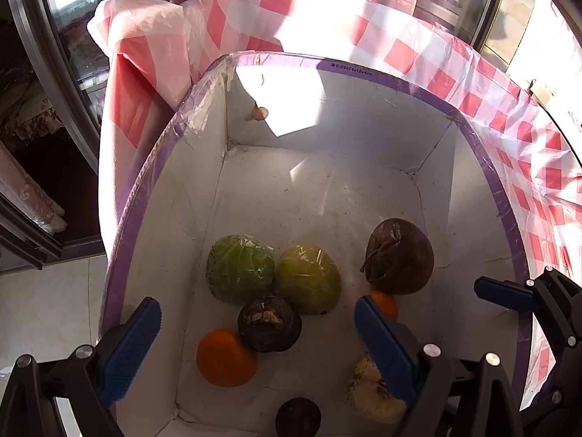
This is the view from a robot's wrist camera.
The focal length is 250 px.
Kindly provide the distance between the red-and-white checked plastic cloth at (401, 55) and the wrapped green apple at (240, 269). Roughly 430 mm
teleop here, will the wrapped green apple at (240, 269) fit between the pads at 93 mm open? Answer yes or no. Yes
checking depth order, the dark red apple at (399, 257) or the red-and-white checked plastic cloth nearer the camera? The dark red apple
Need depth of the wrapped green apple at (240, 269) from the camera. Roughly 182 mm
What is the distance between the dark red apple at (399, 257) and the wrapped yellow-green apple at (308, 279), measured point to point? Roughly 72 mm
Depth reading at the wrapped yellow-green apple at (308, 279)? Roughly 184 mm
